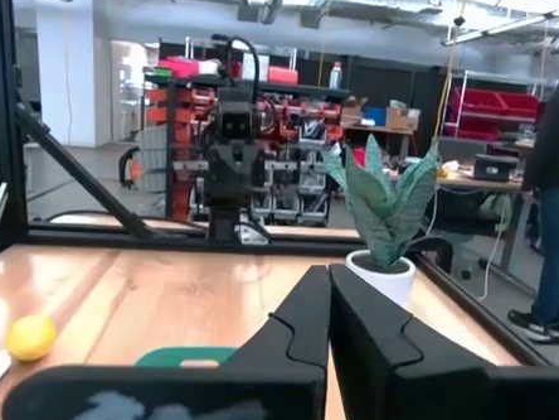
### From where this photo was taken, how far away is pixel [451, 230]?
Roughly 2908 mm from the viewpoint.

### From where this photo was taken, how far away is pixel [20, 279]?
Roughly 583 mm from the viewpoint.

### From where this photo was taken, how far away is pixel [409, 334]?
Roughly 66 mm from the viewpoint.

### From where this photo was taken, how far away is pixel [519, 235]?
Roughly 2969 mm from the viewpoint.

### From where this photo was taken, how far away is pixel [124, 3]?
Roughly 4899 mm from the viewpoint.

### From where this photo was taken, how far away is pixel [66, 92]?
Roughly 5079 mm from the viewpoint.

